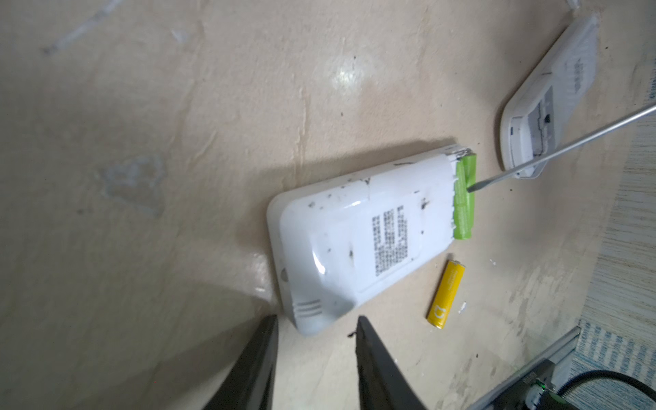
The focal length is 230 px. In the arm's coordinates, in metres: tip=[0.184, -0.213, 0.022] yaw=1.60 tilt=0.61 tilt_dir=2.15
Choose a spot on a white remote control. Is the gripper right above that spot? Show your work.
White remote control: at (354, 241)
Going straight down, the gripper lands at: (313, 330)
Error right in the picture ~ 0.015 m
Error up in the picture ~ 0.035 m
Picture right, in the arm's axes = (cos(yaw), sin(yaw)) = (cos(1.60), sin(1.60)) = (-0.029, 1.000)
Picture up, in the arm's axes = (-sin(yaw), cos(yaw)) = (-1.000, -0.029)
Move = error right * picture right + error up * picture up = 0.015 * (-0.029, 1.000) + 0.035 * (-1.000, -0.029) = (-0.035, 0.014) m
New position = tip + move = (0.184, -0.213) + (-0.035, 0.014) = (0.149, -0.199) m
Distance to move = sqrt((-0.035)**2 + 0.014**2) = 0.038 m
Lined up (within 0.02 m)? 0.038 >= 0.02, so no
